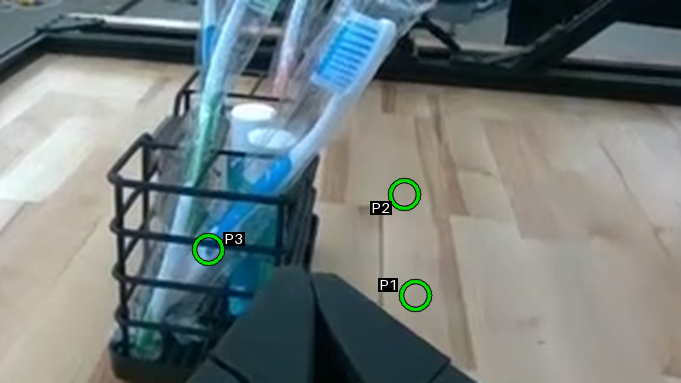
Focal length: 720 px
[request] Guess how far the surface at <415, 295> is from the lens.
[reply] 43.1 cm
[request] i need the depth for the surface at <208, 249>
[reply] 31.1 cm
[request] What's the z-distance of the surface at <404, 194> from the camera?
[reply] 53.8 cm
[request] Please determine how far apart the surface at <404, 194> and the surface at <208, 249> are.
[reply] 25.0 cm
